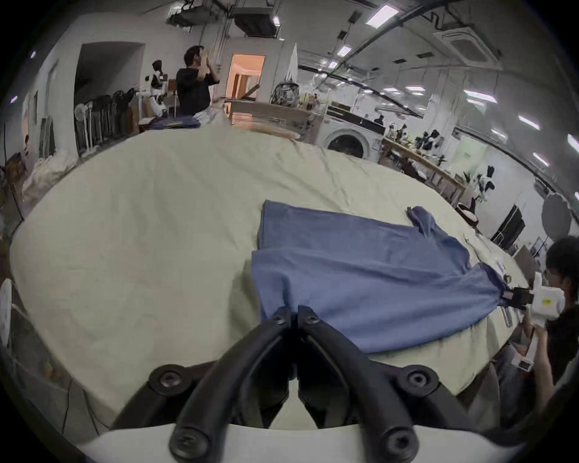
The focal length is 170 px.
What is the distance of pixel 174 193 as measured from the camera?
0.323 meters

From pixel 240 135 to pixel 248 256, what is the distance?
736mm

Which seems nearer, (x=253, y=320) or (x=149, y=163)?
(x=253, y=320)

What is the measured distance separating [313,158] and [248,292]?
63.4cm

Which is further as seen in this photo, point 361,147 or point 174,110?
point 174,110

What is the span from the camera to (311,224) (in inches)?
13.29

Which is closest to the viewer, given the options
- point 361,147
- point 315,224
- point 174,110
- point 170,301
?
point 170,301

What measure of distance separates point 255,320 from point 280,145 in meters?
0.746

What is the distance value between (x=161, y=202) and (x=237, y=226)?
0.588 ft

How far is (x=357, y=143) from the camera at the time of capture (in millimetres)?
1409

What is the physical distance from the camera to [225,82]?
427.5 cm

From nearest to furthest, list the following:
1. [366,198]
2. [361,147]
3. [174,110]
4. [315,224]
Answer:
[315,224] → [366,198] → [361,147] → [174,110]

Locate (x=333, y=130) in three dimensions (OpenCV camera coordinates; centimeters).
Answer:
(38.3, -88.5, 134.0)

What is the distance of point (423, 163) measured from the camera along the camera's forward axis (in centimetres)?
141.6

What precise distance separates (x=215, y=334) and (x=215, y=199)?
0.850 feet

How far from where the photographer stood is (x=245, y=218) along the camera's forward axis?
318 mm

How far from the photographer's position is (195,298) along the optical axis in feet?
0.637

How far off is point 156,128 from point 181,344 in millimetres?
1010

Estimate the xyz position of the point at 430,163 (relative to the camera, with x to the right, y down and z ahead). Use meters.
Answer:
(1.519, -0.740, 1.391)

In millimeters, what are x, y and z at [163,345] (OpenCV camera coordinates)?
(-147, 133, 140)

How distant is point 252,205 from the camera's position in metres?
0.350

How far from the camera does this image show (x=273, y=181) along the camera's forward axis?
443 millimetres

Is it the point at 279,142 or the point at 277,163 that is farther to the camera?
the point at 279,142
